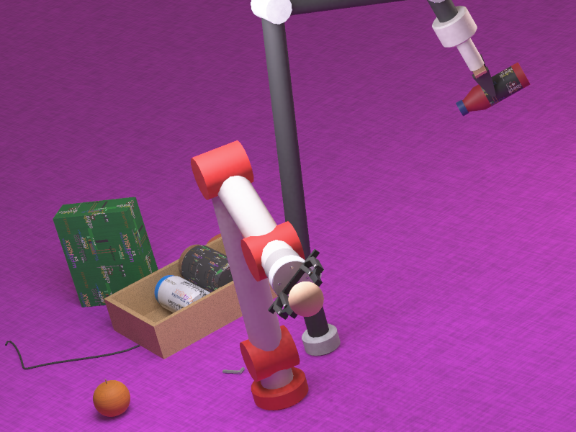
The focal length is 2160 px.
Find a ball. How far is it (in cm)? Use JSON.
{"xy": [306, 299], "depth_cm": 347.2}
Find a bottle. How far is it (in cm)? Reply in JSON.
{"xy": [502, 90], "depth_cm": 411.0}
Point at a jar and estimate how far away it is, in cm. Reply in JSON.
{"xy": [204, 267], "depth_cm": 431.5}
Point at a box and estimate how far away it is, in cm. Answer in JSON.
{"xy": [104, 247], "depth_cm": 442.1}
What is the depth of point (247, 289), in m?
3.839
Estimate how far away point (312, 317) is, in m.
4.059
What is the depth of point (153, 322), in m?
4.208
